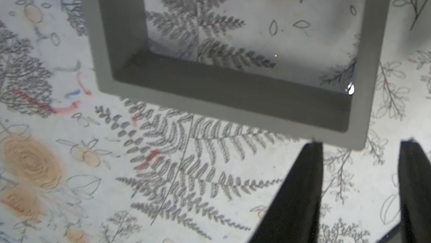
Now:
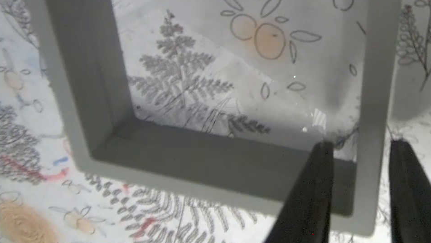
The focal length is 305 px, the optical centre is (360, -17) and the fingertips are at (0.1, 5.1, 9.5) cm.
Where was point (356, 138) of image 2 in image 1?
[352, 72]
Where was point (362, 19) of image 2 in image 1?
out of view
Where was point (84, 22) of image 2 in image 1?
out of view
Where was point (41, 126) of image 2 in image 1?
[56, 60]
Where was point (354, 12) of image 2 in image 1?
out of view
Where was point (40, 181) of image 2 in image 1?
[50, 114]
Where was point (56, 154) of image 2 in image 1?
[69, 87]
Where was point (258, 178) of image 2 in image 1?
[263, 104]
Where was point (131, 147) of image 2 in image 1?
[148, 73]
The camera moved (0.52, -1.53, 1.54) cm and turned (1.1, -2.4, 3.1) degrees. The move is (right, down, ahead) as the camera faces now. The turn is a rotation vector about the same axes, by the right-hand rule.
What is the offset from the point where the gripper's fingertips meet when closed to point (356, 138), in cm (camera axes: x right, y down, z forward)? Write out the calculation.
Same point in image 1: (352, 72)
Lens distortion: small
Corrected for the turn = (352, 72) rotated by (-1.1, 2.4, -3.1) degrees = (370, 78)
Disparity in y = 78 − 138 = -60 px
Pixels from centre = 78 − (-17) = 95 px
Depth = (focal length × move down − pixels from centre × move ahead) / disparity = (305 × (-1.53) − 95 × 1.54) / (-60) = (-466.65 − 146.3) / (-60) = -612.95 / (-60) = 10.2 cm
Right of the camera ≈ -0.1 cm
Down from the camera ≈ 4.8 cm
From the fingertips = (right, down, depth) − fingertips = (-0.1, 4.8, 10.2) − (0.1, 5.1, 9.5) = (-0.2, -0.3, 0.7) cm
Is that point where the fingertips would close? maybe
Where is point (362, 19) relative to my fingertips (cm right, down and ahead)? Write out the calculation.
Same point in image 1: out of view, so can't triangulate
Estimated depth ≈ 9.7 cm
Right of the camera = (x − centre x) × depth / focal length = (362 − 360) × 9.7 / 305 = 0.1 cm
Down from the camera = (y − centre y) × depth / focal length = (19 − (-17)) × 9.7 / 305 = 1.1 cm
From the fingertips = (right, down, depth) − fingertips = (0.1, 1.1, 9.7) − (0.1, 5.1, 9.5) = (0.0, -4.0, 0.2) cm
Is that point where the fingertips would close? no
